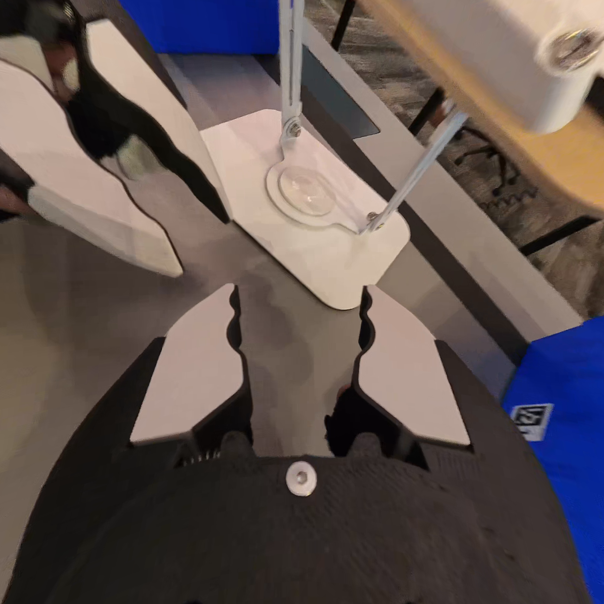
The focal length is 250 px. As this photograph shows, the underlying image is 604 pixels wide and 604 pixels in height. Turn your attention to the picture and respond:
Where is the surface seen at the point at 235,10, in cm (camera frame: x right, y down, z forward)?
(-7.5, -32.6, 28.4)

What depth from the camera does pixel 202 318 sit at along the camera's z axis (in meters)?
0.099

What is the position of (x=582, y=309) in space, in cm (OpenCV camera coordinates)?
(204.5, 5.6, 184.5)

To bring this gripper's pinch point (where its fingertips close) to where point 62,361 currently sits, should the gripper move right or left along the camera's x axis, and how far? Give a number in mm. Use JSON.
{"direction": "left", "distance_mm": 137}

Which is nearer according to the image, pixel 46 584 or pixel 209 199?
pixel 46 584

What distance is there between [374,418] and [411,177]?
0.168 m

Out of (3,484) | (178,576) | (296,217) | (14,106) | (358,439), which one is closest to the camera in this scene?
(178,576)

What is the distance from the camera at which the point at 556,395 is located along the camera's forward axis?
205 mm

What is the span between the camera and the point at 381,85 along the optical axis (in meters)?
2.154

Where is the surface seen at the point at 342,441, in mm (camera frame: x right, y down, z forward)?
(29, 99, 179)

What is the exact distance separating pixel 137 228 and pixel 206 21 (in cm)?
32.8

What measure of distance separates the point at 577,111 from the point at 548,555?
13.5cm

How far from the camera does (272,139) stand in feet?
0.921

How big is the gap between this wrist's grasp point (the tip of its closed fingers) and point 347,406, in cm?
10.4

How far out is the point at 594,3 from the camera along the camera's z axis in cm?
8.6

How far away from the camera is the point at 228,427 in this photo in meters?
0.070

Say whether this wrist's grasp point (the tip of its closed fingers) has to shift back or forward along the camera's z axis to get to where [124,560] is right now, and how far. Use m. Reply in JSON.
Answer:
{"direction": "back", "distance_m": 0.105}

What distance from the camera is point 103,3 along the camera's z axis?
0.357ft

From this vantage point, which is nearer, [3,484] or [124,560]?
[124,560]

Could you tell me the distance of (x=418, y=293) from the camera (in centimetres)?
26.9

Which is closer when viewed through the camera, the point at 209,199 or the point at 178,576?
the point at 178,576

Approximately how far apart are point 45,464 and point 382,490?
0.170 m

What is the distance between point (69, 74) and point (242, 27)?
0.295 m

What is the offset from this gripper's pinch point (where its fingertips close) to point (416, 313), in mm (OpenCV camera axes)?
(115, 20, 111)

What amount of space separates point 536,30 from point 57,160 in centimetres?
16.1

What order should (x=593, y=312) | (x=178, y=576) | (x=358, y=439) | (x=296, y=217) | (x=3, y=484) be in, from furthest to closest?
(x=593, y=312)
(x=296, y=217)
(x=3, y=484)
(x=358, y=439)
(x=178, y=576)

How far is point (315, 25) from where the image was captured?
2170 mm
